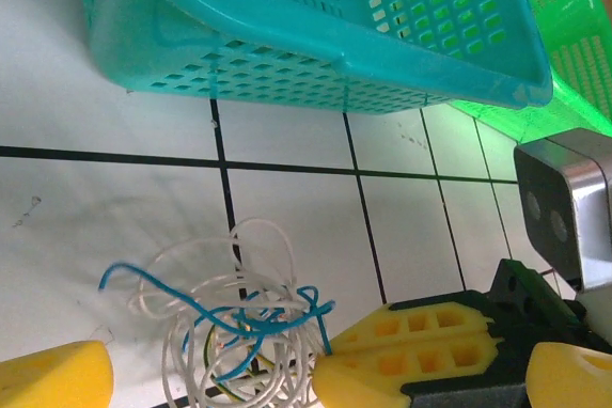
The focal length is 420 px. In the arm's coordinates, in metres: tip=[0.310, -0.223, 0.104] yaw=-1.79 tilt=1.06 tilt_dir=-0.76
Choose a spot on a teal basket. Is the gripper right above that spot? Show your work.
Teal basket: at (362, 31)
Going straight down, the gripper lands at: (146, 369)
Error right in the image ≈ 0.006 m
Error up in the image ≈ 0.089 m
Image right, in the arm's axes = (cos(yaw), sin(yaw)) = (cos(-1.79), sin(-1.79)) = (-0.217, -0.976)
Image up, in the arm's axes = (-sin(yaw), cos(yaw)) = (0.976, -0.217)
Move = error right * image right + error up * image up = 0.006 * (-0.217, -0.976) + 0.089 * (0.976, -0.217) = (0.086, -0.025) m
Goal = tip + move = (0.310, -0.223) + (0.086, -0.025) = (0.396, -0.248) m
Length of the move = sqrt(0.086^2 + (-0.025)^2) = 0.090 m
Lined up (within 0.02 m)? 0.090 >= 0.02, so no
